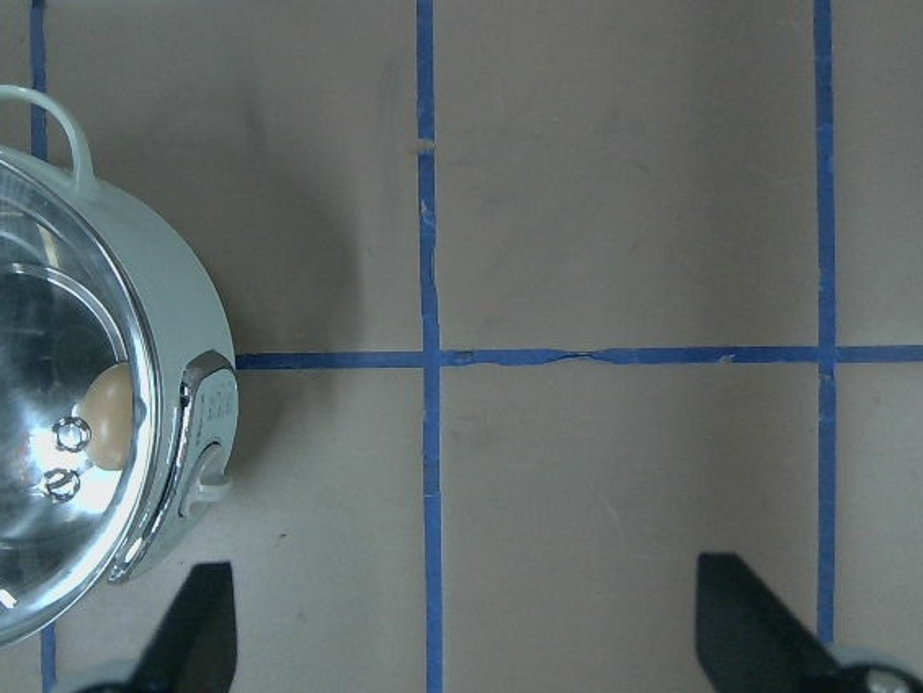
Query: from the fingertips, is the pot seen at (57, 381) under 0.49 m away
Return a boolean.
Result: true
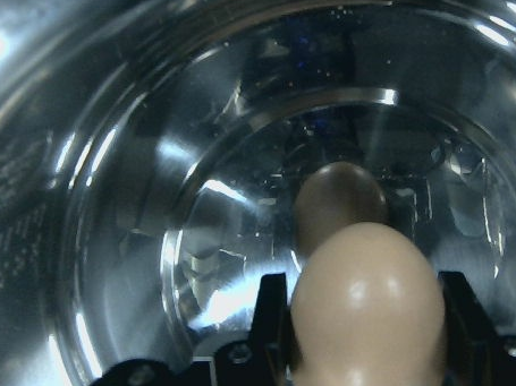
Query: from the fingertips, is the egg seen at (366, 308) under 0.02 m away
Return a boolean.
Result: false
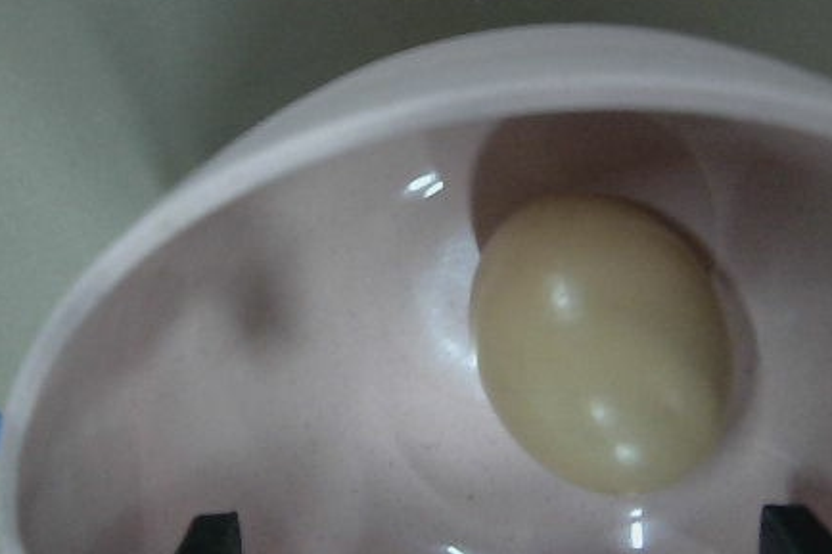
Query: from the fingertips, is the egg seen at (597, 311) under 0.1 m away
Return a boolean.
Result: true
